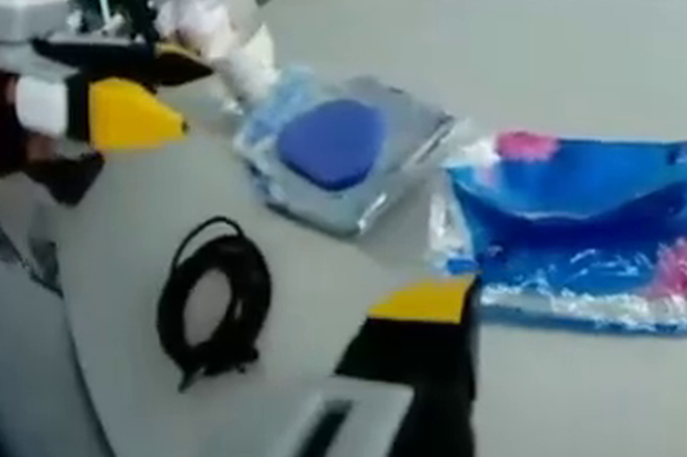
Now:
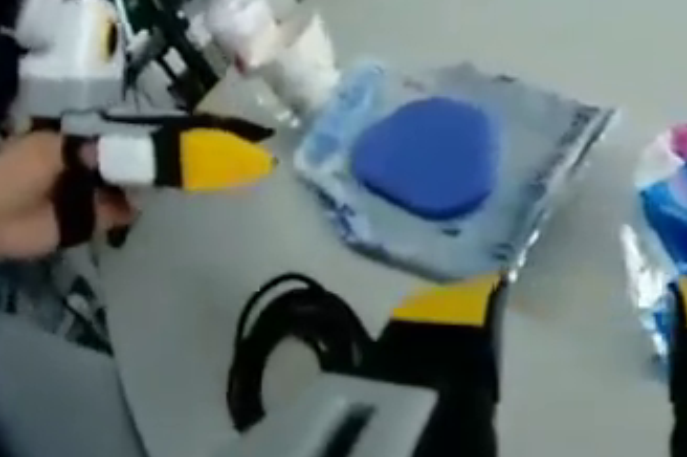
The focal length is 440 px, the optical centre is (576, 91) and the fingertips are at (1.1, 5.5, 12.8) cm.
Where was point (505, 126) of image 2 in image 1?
[390, 125]
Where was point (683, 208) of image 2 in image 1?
[479, 187]
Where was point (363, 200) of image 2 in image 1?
[280, 172]
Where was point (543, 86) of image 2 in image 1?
[422, 99]
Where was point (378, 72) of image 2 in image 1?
[307, 77]
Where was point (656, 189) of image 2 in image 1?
[462, 172]
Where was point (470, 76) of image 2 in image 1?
[373, 86]
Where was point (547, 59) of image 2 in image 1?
[444, 79]
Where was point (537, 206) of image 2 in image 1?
[392, 180]
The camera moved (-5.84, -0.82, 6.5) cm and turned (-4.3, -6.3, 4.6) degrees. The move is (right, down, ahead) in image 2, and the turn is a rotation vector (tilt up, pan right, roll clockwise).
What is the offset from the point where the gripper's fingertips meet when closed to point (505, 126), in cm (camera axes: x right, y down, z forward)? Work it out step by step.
Same point in image 1: (390, 125)
Lens distortion: too large to triangulate
Depth by eye: about 23.3 cm
Right of the camera = (x - centre x) * depth / focal length = (505 - 576) * 23.3 / 440 = -3.8 cm
Down from the camera = (y - centre y) * depth / focal length = (126 - 91) * 23.3 / 440 = 1.9 cm
From the fingertips = (right, down, depth) - fingertips = (-3.8, 1.9, 23.3) - (1.1, 5.5, 12.8) = (-4.9, -3.6, 10.5) cm
If I closed now, would that point be between the fingertips? no
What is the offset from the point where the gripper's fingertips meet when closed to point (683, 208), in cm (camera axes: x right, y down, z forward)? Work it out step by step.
Same point in image 1: (479, 187)
Lens distortion: small
Without the rotation = (479, 187) rotated by (4.3, 6.3, -4.6) degrees = (536, 157)
Parallax in x = 536 - 683 = -147 px
Pixels from centre = 536 - 576 = -40 px
Depth = (focal length * move right - pixels from centre * move ahead) / parallax = (440 * (-5.84) - (-40) * 6.5) / (-147) = (-2569.6 - (-260)) / (-147) = -2309.6 / (-147) = 15.7 cm
Right of the camera: about 4.0 cm
Down from the camera: about 4.4 cm
From the fingertips = (right, down, depth) - fingertips = (4.0, 4.4, 15.7) - (1.1, 5.5, 12.8) = (2.9, -1.1, 2.9) cm
If I closed now, would that point be between the fingertips? no
